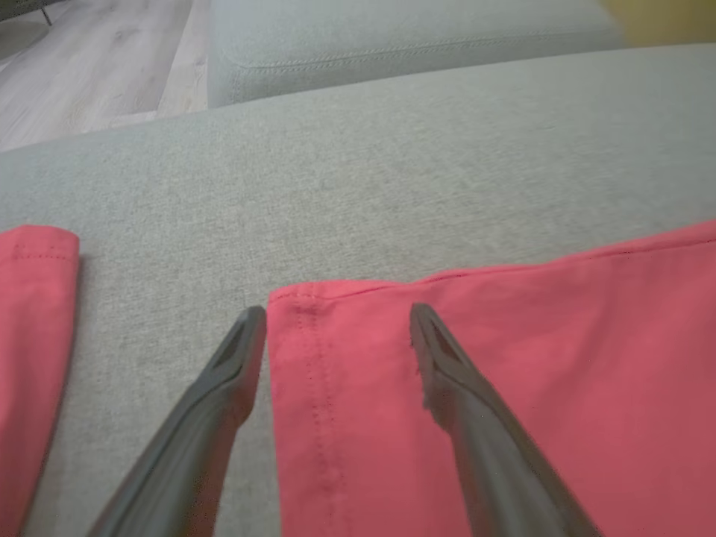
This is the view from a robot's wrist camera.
(1) does the surface at x=588, y=174 sit closer to the lens than the red cloth at x=529, y=358 does
It may not be in the frame, in which case answer "unknown".
Solution: no
